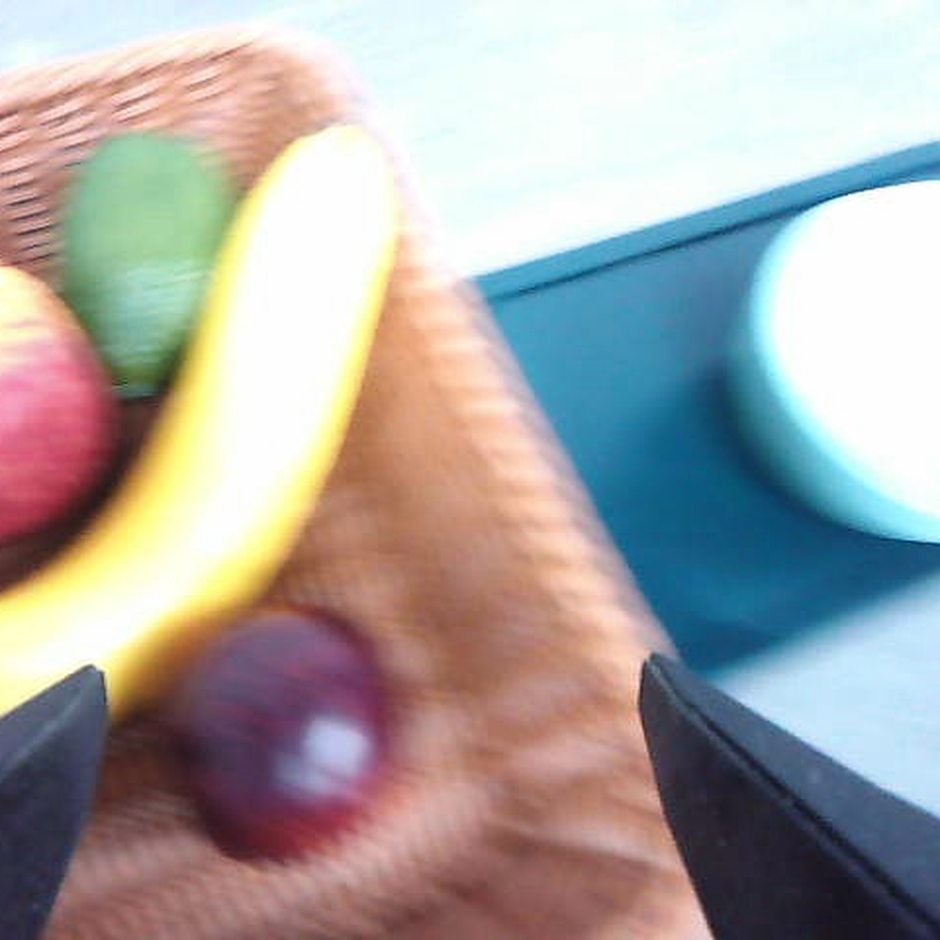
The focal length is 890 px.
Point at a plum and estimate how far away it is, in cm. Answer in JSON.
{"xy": [286, 731], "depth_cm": 19.2}
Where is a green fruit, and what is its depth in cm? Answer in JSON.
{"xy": [143, 253], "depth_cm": 24.8}
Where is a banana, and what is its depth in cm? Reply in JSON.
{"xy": [208, 472], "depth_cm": 23.0}
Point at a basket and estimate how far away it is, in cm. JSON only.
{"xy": [519, 649], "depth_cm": 23.4}
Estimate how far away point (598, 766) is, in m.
0.217
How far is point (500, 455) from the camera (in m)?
0.232
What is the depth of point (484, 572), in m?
0.241
